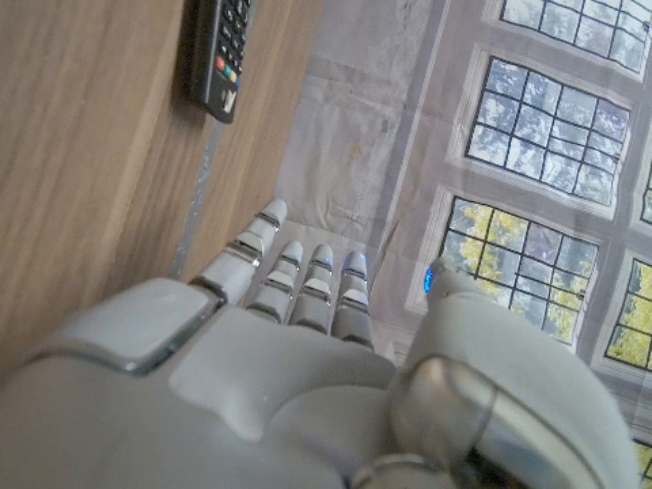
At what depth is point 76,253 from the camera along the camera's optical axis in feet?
0.457

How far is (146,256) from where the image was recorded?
0.194 m

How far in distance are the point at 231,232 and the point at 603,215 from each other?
0.616 meters

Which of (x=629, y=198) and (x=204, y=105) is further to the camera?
(x=629, y=198)

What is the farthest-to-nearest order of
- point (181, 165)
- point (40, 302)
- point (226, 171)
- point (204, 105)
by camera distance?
1. point (226, 171)
2. point (181, 165)
3. point (204, 105)
4. point (40, 302)

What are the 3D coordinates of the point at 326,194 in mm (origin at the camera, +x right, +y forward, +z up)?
(1, 522, 78)

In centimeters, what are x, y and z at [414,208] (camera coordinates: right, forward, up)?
(15.3, 51.9, 5.6)

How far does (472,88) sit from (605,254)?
352mm

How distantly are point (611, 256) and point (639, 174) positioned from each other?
0.478 ft

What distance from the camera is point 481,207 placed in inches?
20.39

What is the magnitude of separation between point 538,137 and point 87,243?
0.630m

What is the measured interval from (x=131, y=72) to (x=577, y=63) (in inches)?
27.19

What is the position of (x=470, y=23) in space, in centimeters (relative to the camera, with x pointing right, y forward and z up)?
(25.0, 53.1, 35.2)

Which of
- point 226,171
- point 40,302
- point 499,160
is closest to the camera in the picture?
point 40,302

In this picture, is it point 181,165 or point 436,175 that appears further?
point 436,175

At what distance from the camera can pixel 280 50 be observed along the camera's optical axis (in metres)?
0.369

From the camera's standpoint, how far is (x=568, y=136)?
0.524 m

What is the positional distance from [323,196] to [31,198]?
426 mm

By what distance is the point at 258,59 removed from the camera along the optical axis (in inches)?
12.03

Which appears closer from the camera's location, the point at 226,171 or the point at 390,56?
the point at 226,171

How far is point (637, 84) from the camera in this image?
1.774ft

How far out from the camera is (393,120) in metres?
0.523

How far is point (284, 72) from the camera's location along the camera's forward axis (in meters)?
0.408
